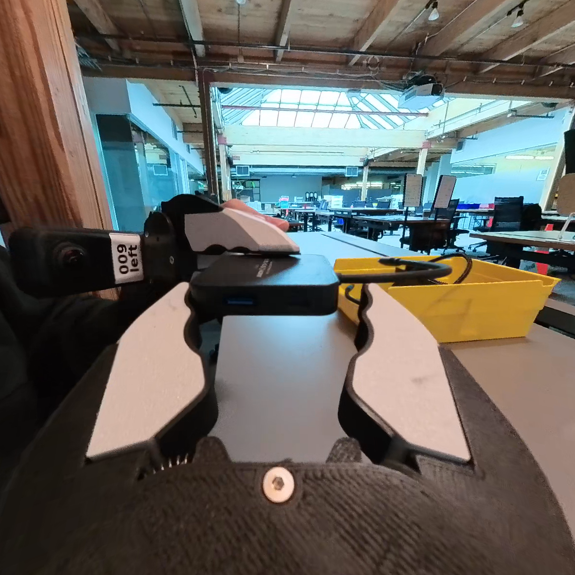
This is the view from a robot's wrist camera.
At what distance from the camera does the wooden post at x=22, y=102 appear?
The camera is 53.3 cm from the wooden post at x=22, y=102.
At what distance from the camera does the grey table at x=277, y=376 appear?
The camera is 33.9 cm from the grey table at x=277, y=376.
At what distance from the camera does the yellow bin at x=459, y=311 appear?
The camera is 40.7 cm from the yellow bin at x=459, y=311.
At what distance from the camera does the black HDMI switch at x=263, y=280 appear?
The camera is 11.3 cm from the black HDMI switch at x=263, y=280.
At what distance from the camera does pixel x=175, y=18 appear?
The camera is 391.0 cm from pixel x=175, y=18.
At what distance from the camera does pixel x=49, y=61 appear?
The camera is 55.3 cm from pixel x=49, y=61.
